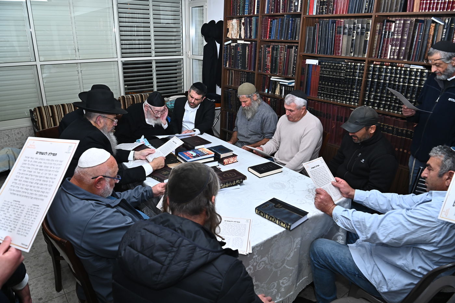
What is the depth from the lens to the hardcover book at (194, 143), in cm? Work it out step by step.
Opposite edges: (184, 147), (209, 141)
True span parallel to the image plane ≈ 24.3 cm
Span in pixels = √((209 − 184)² + (147 − 141)²) = 26 px
Focal length ≈ 300 px
Depth = focal length × true span / span in pixels = 300 × 24.3 / 26 = 280.4 cm
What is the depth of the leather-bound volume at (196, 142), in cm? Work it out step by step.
Opposite edges: (184, 147), (209, 141)
True span parallel to the image plane ≈ 24.1 cm
Span in pixels = √((209 − 184)² + (147 − 141)²) = 26 px
Depth = focal length × true span / span in pixels = 300 × 24.1 / 26 = 278.1 cm
